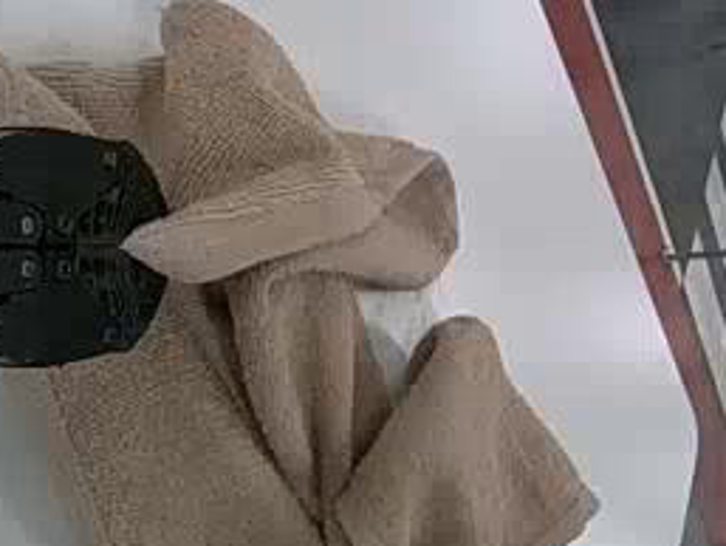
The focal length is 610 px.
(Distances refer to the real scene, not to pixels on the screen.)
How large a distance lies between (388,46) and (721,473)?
14.143ft

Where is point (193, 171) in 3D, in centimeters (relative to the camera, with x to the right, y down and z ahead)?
(-6.0, -3.6, 21.6)

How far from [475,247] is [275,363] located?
8.16 inches

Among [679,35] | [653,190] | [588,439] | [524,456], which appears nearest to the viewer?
[524,456]

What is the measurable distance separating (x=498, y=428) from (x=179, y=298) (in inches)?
6.79

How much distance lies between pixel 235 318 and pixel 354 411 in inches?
2.68

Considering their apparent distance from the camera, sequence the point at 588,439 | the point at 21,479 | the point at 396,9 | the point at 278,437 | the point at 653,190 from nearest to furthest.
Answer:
the point at 21,479
the point at 278,437
the point at 396,9
the point at 588,439
the point at 653,190

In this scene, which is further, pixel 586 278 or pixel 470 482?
pixel 586 278

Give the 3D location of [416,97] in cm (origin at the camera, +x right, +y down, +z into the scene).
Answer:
(3.3, -10.8, 37.1)

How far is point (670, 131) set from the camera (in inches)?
143.21

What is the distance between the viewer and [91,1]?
0.744 feet

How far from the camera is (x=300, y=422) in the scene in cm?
25.4

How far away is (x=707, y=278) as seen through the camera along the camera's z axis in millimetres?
3924

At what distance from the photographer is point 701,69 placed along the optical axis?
14.400 feet

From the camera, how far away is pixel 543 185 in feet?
1.60

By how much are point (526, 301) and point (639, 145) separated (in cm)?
311.6

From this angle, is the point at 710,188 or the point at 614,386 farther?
the point at 710,188

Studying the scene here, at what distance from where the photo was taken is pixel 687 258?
3306 millimetres

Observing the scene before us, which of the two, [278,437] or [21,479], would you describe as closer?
[21,479]

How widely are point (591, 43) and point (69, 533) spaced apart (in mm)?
3060

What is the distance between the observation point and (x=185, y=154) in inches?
8.46

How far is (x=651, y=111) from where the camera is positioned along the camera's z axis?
133.48 inches

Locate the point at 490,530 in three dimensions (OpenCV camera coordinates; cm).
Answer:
(6.0, 12.1, 29.2)
